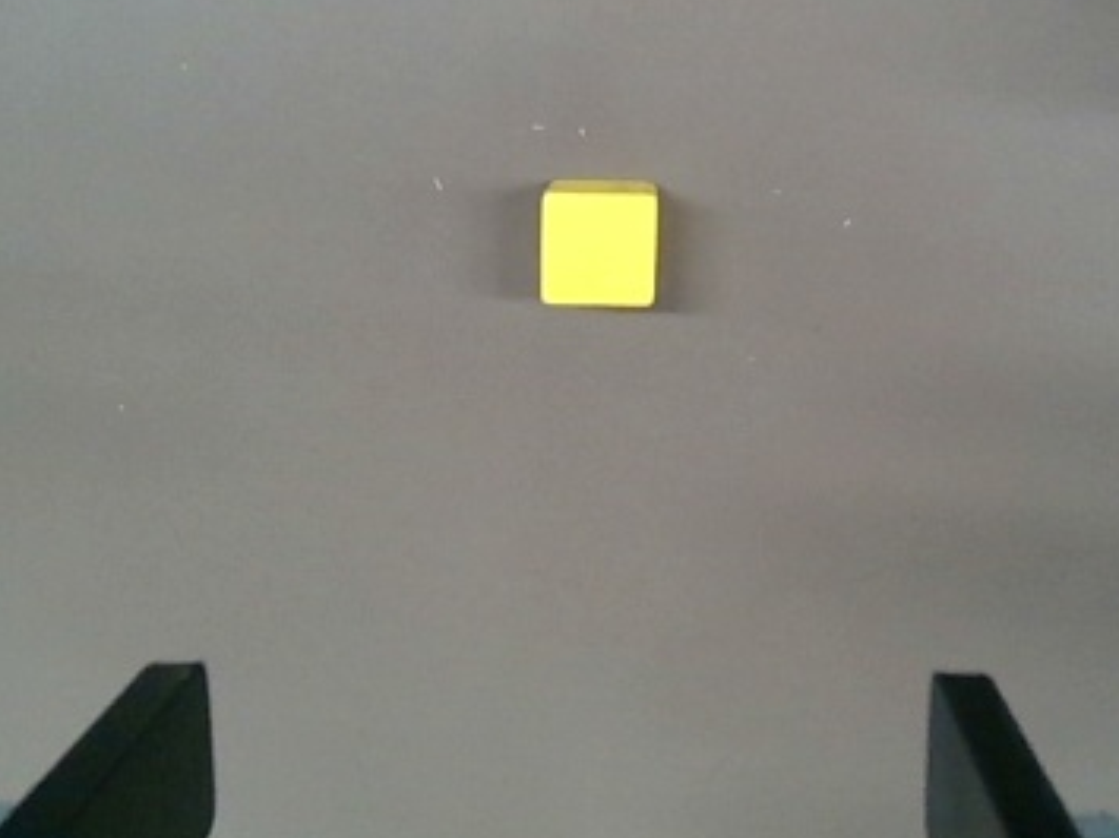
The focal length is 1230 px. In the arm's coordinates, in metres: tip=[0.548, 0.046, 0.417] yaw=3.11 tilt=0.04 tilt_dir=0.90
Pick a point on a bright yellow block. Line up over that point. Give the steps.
Bright yellow block: pixel (602, 222)
Where the gripper would land: (648, 270)
Offset right in the image: about -0.020 m
Offset up in the image: about 0.021 m
Image right, in the arm's axes = (cos(yaw), sin(yaw)) = (cos(3.11), sin(3.11)) = (-1.000, 0.032)
Image up, in the arm's axes = (-sin(yaw), cos(yaw)) = (-0.032, -1.000)
Move = offset right * image right + offset up * image up = -0.020 * (-1.000, 0.032) + 0.021 * (-0.032, -1.000) = (0.019, -0.022) m
Goal = tip + move = (0.548, 0.046) + (0.019, -0.022) = (0.567, 0.024) m
Length of the move = sqrt(0.019^2 + (-0.022)^2) = 0.029 m
Lined up before moving (within 0.02 m)? 0.029 >= 0.02, so no
